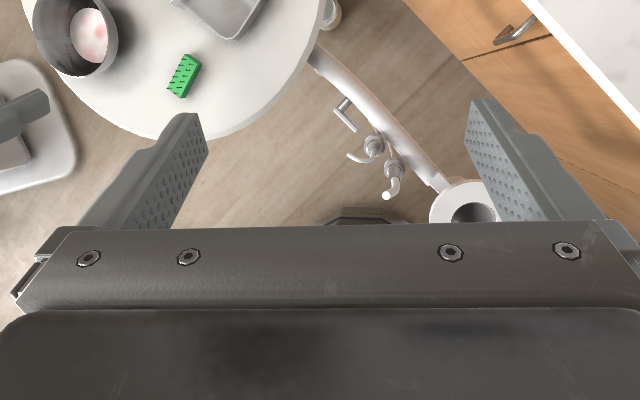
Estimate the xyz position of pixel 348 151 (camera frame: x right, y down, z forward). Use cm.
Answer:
(10.2, -17.3, 135.4)

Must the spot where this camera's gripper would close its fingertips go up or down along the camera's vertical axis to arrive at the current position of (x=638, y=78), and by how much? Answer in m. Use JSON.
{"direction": "up", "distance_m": 0.093}

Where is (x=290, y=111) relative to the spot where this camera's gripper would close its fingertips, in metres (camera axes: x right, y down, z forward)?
(-0.110, -0.283, 1.188)

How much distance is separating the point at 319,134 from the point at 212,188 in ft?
1.576

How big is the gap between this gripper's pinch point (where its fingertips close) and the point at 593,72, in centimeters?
39.2

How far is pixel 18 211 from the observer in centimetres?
169.5

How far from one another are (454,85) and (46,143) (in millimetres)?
1572

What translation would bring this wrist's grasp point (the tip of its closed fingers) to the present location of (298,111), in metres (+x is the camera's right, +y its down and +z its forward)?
(-0.081, -0.282, 1.183)

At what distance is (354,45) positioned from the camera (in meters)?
1.248

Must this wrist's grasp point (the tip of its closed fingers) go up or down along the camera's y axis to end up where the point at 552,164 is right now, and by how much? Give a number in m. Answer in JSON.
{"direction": "down", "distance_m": 0.020}

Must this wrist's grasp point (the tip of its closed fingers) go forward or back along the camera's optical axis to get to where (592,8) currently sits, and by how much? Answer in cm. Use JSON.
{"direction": "forward", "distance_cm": 21.5}

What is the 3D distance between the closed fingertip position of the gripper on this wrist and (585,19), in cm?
37.1

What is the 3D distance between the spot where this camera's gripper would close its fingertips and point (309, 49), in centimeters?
40.7

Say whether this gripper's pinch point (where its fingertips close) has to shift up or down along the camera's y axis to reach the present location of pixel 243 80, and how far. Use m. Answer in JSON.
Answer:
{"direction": "up", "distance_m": 0.142}

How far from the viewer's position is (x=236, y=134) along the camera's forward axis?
1.409 meters

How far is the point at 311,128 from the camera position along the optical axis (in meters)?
1.353

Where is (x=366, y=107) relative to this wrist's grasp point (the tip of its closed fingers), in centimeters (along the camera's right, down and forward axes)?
(6.7, -11.3, 42.8)

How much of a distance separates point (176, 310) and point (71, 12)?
2.192 feet

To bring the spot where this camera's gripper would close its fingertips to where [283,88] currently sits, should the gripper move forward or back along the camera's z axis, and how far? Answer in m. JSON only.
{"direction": "forward", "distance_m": 0.385}

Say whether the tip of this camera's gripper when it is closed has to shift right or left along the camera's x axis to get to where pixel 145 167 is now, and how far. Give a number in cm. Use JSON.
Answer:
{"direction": "left", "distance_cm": 6.3}
